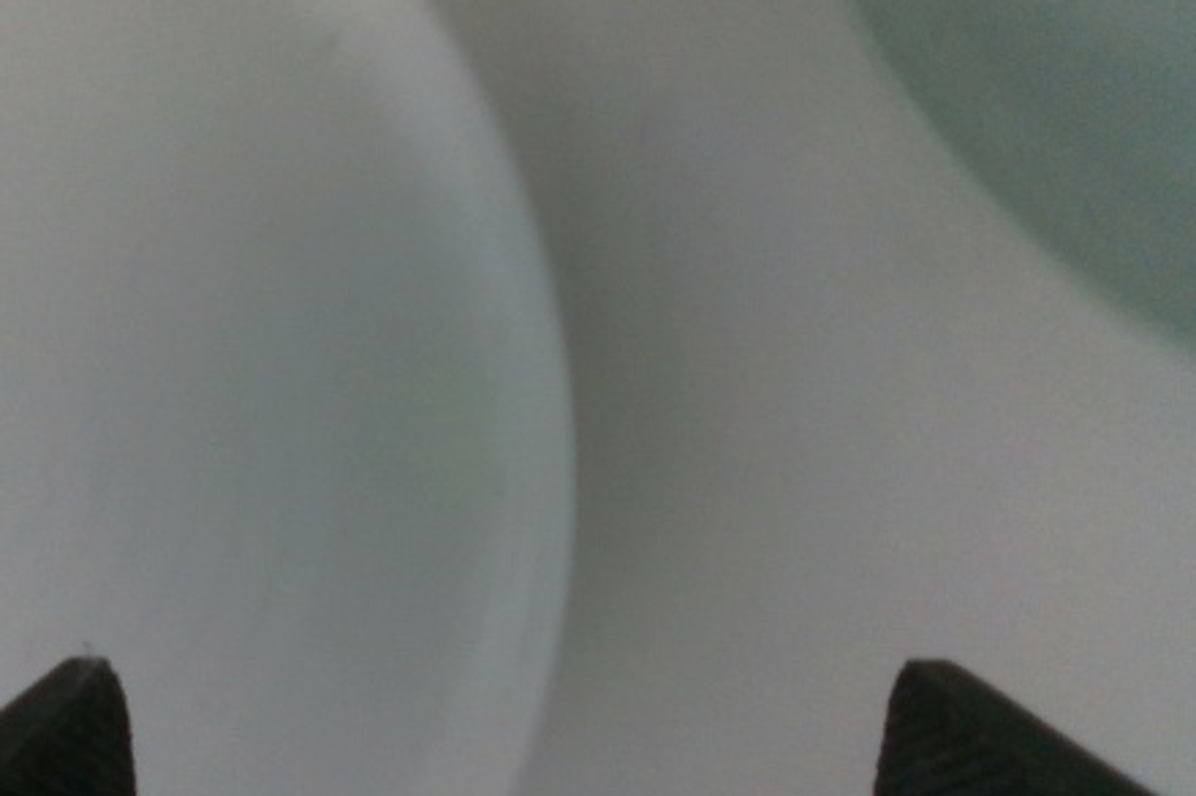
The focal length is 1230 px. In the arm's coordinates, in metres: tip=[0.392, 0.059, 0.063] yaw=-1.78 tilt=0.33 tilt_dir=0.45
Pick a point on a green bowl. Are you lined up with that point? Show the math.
Green bowl: at (1115, 131)
Spot straight below the gripper: (571, 601)
Offset right in the image ≈ 0.071 m
Offset up in the image ≈ 0.067 m
Image right, in the arm's axes = (cos(yaw), sin(yaw)) = (cos(-1.78), sin(-1.78)) = (-0.208, -0.978)
Image up, in the arm's axes = (-sin(yaw), cos(yaw)) = (0.978, -0.208)
Move = offset right · image right + offset up · image up = 0.071 · (-0.208, -0.978) + 0.067 · (0.978, -0.208) = (0.051, -0.083) m
New position = tip + move = (0.392, 0.059) + (0.051, -0.083) = (0.443, -0.024) m
Length of the move = √(0.051² + (-0.083)²) = 0.097 m
Lined up (within 0.02 m)? 0.097 ≥ 0.02, so no
